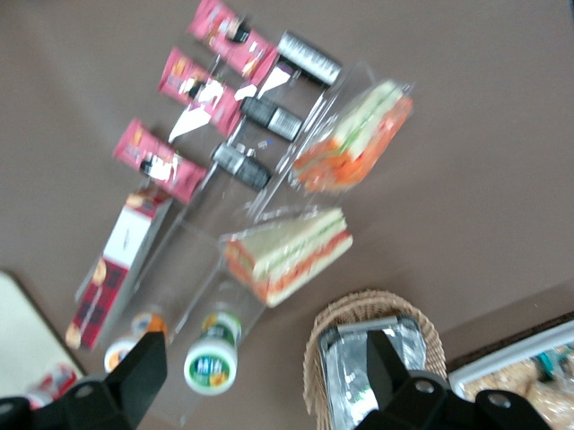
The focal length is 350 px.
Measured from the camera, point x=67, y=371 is 60 centimeters away.
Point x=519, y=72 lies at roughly 53 centimeters from the camera.
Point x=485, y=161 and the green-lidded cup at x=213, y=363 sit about 51 centimeters from each other.
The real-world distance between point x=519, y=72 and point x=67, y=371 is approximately 90 centimeters.
